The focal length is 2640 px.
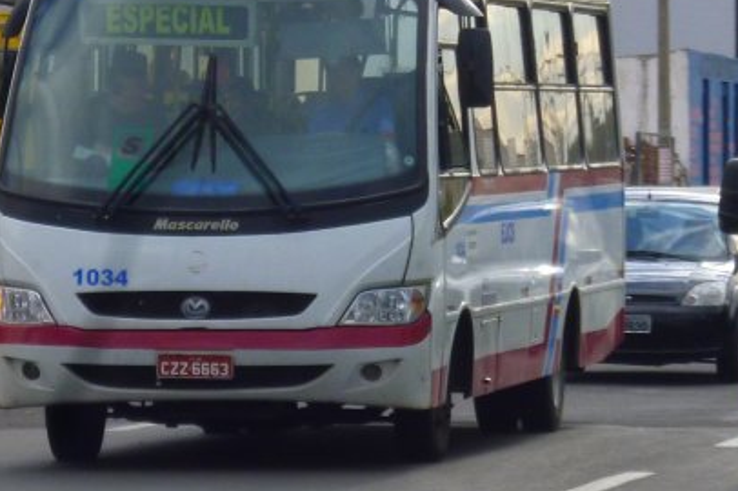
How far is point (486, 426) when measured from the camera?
17362 millimetres

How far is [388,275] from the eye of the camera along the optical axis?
13578mm

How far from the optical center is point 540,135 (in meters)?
17.0

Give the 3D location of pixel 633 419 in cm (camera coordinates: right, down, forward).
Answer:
(186, 122, 1867)

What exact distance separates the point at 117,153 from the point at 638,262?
10982mm

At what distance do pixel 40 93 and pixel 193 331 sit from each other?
1.66 meters

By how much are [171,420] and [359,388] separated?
118 centimetres

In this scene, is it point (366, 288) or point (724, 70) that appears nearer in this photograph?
point (366, 288)

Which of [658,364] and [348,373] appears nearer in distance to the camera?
[348,373]

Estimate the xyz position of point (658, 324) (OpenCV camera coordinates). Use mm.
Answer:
(2553, 696, 23315)

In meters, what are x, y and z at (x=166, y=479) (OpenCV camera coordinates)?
(-1.05, 1.21, 13.63)

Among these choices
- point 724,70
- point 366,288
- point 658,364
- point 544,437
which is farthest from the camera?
point 724,70

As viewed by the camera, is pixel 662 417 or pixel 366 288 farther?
pixel 662 417

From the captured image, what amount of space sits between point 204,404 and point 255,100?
162cm

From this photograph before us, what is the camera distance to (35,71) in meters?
14.2

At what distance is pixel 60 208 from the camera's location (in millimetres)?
13790

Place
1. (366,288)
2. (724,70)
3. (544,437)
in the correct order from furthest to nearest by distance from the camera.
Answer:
(724,70), (544,437), (366,288)

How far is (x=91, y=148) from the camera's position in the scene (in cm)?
1391

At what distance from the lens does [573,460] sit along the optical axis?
14932 millimetres

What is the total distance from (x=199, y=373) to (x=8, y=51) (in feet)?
7.49

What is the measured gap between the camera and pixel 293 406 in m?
13.9

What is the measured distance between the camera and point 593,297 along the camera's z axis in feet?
60.5

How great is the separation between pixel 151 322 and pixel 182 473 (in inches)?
36.1
